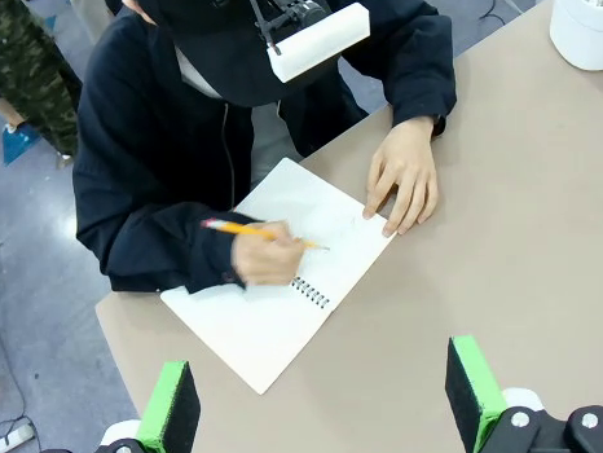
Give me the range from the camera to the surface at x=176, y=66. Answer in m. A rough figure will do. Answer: Close to 0.59 m.
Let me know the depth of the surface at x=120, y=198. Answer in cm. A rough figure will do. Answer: That's 61 cm.
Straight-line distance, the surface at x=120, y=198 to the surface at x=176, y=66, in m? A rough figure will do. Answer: 0.20 m
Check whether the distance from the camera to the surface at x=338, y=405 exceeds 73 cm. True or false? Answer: false
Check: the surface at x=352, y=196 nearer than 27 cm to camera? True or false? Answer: false
